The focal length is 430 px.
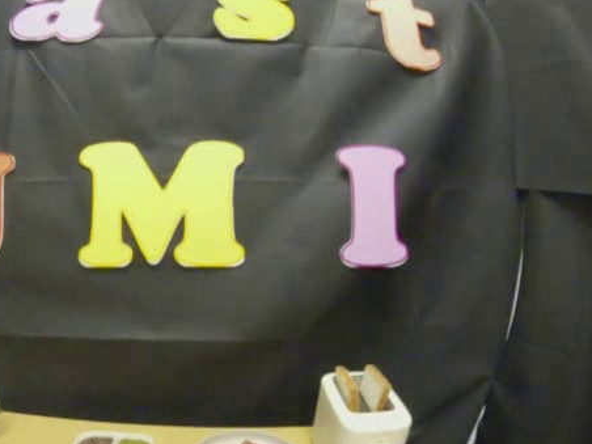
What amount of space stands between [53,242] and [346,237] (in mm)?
637

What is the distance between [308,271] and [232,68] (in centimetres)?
54.5

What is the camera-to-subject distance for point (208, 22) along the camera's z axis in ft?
2.946

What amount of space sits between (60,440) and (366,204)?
859mm

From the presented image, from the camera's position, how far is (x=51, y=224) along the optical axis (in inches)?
30.61

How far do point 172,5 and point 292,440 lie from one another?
3.728ft

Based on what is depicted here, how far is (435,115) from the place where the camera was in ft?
3.284

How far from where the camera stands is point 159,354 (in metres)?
0.821

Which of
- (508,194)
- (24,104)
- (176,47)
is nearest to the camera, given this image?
(24,104)

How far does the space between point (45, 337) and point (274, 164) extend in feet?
2.185

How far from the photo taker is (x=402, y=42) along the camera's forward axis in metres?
1.026

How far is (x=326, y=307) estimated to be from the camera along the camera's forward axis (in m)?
0.916

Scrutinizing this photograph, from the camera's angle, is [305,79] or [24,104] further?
[305,79]

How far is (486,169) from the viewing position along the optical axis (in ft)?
3.395

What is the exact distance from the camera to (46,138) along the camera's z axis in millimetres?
779

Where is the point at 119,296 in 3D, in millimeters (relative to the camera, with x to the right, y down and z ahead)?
(-369, 175, 816)

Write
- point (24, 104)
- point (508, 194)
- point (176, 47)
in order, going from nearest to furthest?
point (24, 104) → point (176, 47) → point (508, 194)

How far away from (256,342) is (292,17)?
0.897 meters

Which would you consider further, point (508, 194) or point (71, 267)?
point (508, 194)

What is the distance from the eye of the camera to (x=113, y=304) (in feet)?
2.662

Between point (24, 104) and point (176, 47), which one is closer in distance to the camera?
point (24, 104)

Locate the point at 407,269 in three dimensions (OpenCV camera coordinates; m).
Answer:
(0.268, 0.114, 0.969)

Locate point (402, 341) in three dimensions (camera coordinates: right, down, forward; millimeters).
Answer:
(271, 308, 964)
